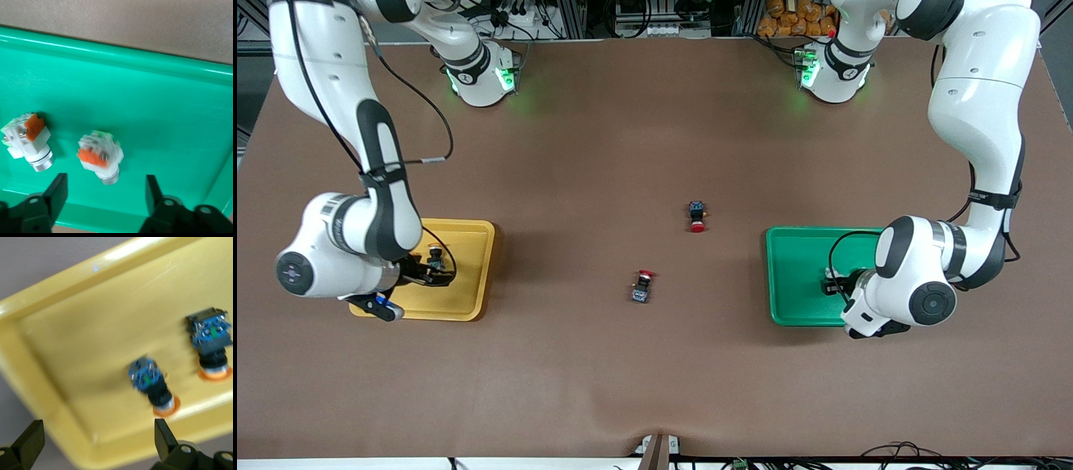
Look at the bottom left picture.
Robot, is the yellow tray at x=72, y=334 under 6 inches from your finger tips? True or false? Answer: True
